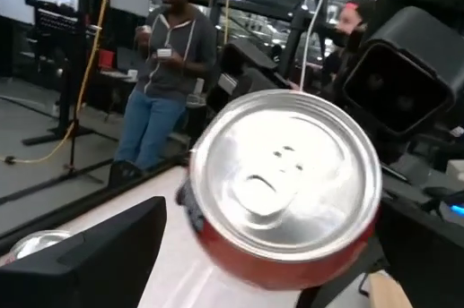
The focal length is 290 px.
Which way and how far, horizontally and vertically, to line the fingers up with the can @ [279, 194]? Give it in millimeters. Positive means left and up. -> (-1, 16)
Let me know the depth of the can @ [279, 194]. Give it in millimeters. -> 86
